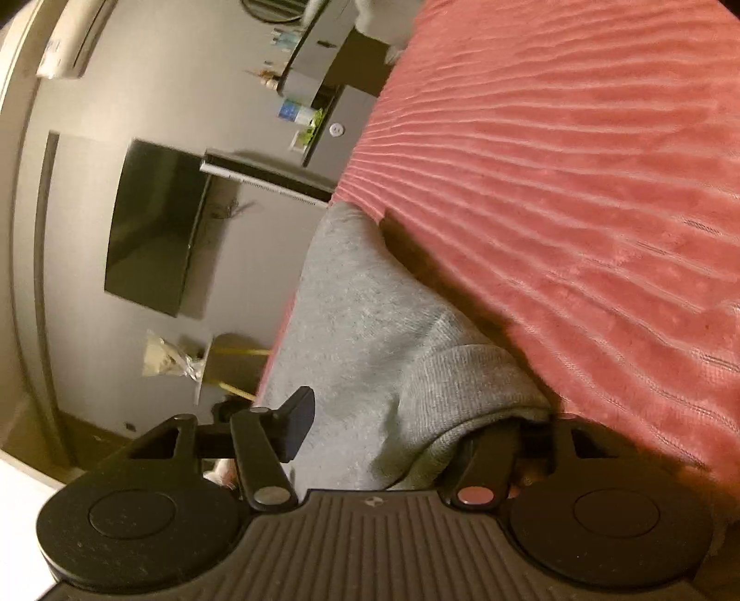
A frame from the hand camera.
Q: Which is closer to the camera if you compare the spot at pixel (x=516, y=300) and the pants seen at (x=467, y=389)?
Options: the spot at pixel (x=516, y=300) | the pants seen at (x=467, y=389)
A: the pants seen at (x=467, y=389)
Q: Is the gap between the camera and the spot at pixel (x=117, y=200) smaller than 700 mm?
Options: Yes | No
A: No
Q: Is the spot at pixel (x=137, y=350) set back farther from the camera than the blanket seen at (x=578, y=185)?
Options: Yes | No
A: Yes
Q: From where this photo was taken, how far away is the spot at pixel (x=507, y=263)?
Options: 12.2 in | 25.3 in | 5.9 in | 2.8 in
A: 5.9 in
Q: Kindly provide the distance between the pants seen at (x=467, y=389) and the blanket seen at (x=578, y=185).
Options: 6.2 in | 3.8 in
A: 3.8 in
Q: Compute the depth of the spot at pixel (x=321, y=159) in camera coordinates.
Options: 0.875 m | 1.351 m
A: 1.351 m
